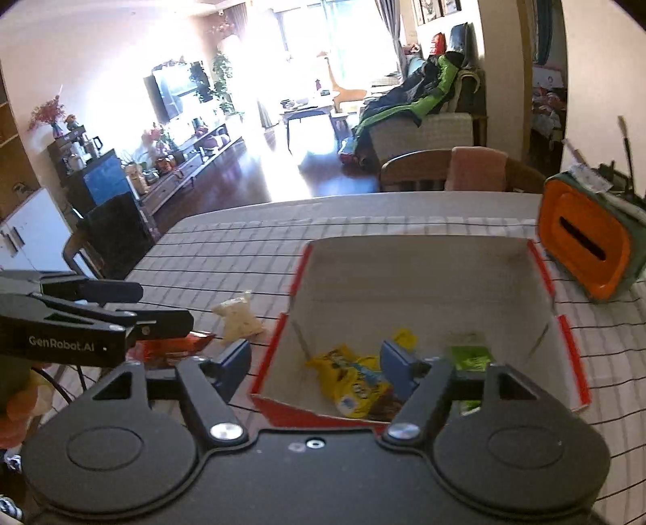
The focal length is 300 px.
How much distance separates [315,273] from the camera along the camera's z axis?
38.2 centimetres

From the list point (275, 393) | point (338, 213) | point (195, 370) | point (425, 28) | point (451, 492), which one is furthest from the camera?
point (425, 28)

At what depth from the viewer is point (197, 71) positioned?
3181mm

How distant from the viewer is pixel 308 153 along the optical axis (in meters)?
3.264

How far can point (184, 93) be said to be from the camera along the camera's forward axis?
10.003ft

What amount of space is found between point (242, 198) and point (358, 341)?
8.461 feet

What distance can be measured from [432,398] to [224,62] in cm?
477.7

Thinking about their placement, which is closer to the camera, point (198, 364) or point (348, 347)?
point (198, 364)

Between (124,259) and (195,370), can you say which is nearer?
(195,370)

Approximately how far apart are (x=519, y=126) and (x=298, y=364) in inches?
85.69

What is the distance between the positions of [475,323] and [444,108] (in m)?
1.808

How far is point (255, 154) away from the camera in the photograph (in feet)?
11.963

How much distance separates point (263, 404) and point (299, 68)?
476.8cm

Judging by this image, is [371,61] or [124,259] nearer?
[124,259]

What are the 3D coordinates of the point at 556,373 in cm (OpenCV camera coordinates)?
(20.8, 8.5, 19.0)

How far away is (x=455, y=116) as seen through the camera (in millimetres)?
1534

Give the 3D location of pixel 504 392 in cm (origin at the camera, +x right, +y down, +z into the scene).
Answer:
(5.6, 3.5, 7.2)

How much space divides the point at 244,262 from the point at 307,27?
4706 millimetres

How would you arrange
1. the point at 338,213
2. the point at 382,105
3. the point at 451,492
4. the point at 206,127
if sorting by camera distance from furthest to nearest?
the point at 206,127 > the point at 382,105 > the point at 338,213 > the point at 451,492

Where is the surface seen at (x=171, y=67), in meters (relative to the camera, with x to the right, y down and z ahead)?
(-1.801, -2.572, 2.722)

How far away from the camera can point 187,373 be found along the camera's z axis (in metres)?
0.078

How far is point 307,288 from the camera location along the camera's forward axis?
35.8cm

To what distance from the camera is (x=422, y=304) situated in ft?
1.230
